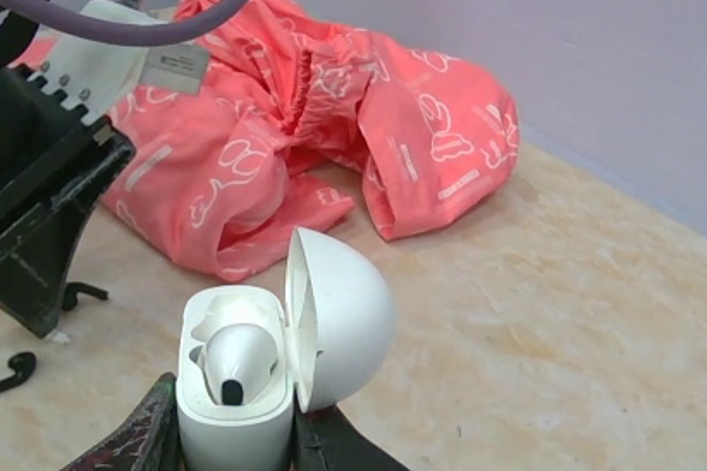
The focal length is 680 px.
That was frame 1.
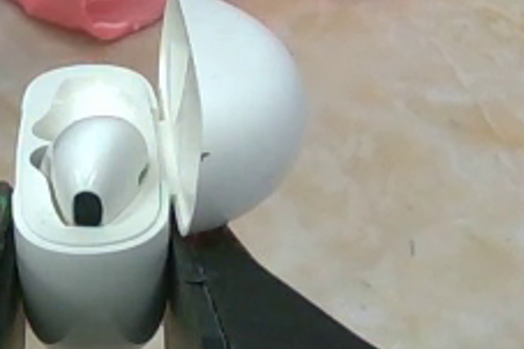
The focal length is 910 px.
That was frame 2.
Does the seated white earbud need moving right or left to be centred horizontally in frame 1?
right

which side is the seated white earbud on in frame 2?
left

